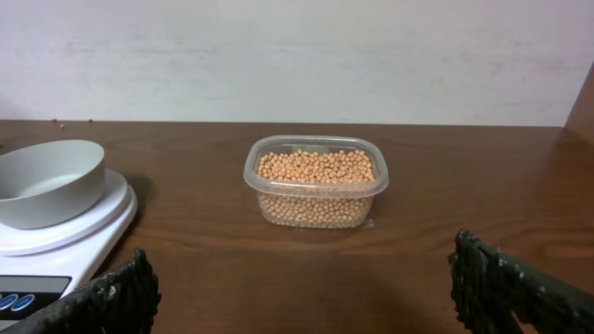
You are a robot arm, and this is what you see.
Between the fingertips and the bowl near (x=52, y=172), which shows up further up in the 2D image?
The bowl near (x=52, y=172)
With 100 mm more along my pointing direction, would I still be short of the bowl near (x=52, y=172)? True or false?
True
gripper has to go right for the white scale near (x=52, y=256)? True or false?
False
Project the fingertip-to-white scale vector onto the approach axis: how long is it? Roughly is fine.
150 mm
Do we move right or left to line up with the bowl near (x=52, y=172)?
Left
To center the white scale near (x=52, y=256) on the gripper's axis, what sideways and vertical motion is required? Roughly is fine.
Left 233 mm; down 127 mm
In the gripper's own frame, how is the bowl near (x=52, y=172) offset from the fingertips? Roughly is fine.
Left 292 mm; down 85 mm; forward 249 mm
